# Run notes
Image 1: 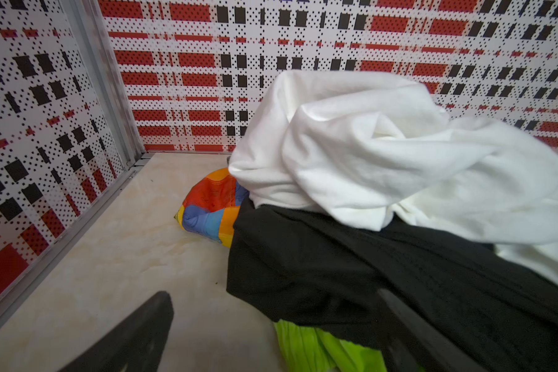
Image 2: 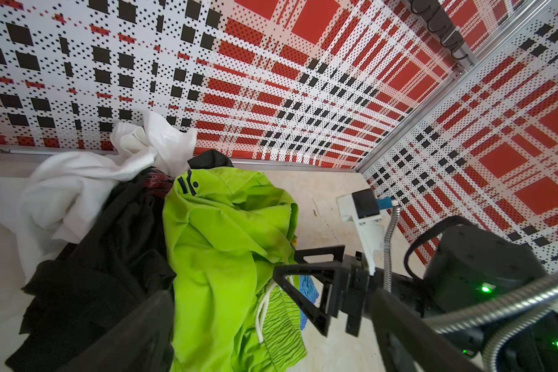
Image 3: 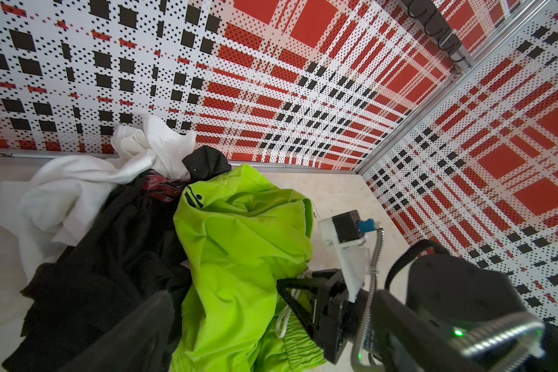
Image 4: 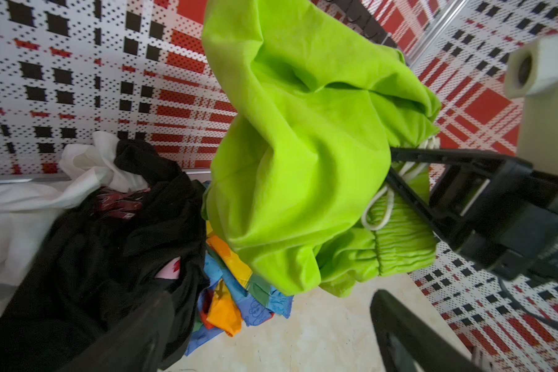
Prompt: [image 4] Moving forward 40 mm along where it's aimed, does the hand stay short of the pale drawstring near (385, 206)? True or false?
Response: true

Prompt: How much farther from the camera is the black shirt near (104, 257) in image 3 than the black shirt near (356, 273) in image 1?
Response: 92 mm

